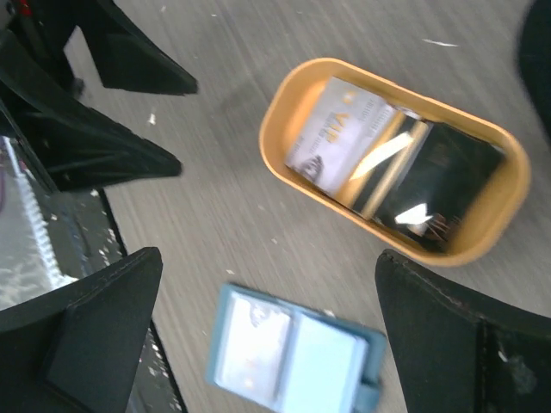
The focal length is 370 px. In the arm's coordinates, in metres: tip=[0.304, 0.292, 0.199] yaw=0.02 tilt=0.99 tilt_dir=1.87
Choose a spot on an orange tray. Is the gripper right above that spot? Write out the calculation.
Orange tray: pixel (498, 201)
Where the gripper would land: (351, 243)
Error right in the picture ≈ 0.106 m
Error up in the picture ≈ 0.030 m
Picture right, in the arm's axes = (cos(yaw), sin(yaw)) = (cos(0.02), sin(0.02)) = (1.000, 0.020)
Picture up, in the arm's axes = (-sin(yaw), cos(yaw)) = (-0.020, 1.000)
Move = error right × picture right + error up × picture up = 0.106 × (1.000, 0.020) + 0.030 × (-0.020, 1.000) = (0.105, 0.032) m
Goal = tip + move = (0.304, 0.292) + (0.105, 0.032) = (0.409, 0.324) m
Distance to move = √(0.105² + 0.032²) = 0.110 m
Lined up (within 0.02 m)? 0.110 ≥ 0.02, so no
